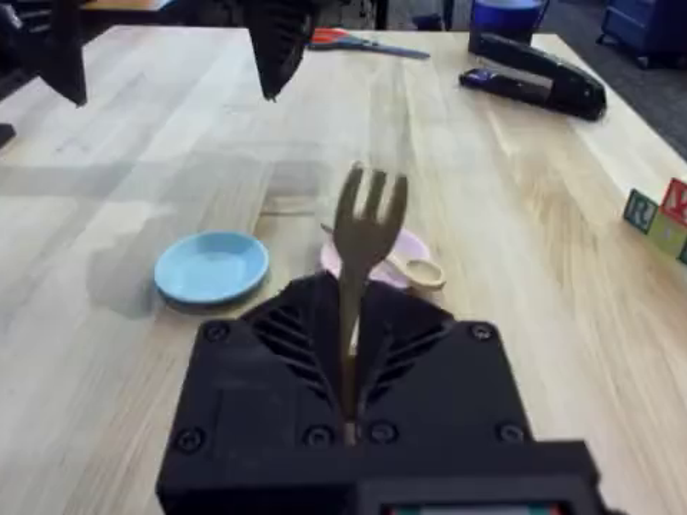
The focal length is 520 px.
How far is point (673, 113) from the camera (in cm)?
287.7
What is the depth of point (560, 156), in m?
0.529
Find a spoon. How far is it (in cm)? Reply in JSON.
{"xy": [425, 273], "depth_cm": 35.4}
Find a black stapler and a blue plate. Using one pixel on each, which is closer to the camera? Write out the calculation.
Black stapler: pixel (548, 85), depth ≈ 62.6 cm
Blue plate: pixel (212, 266), depth ≈ 37.7 cm
Compare the depths: 37.7 < 62.6
Closer: blue plate
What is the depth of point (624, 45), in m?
3.801
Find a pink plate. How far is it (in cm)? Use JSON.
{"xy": [410, 245], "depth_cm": 39.1}
